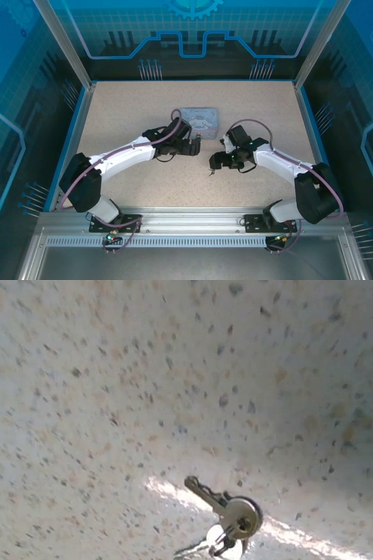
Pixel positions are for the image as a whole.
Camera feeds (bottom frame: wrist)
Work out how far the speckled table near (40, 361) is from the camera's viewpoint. 0.177m
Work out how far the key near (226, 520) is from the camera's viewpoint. 0.142m
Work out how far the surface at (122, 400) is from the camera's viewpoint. 0.159m
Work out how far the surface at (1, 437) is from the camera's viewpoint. 0.195m
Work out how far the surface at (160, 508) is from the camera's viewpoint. 0.156m
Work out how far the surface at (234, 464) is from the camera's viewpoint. 0.139m
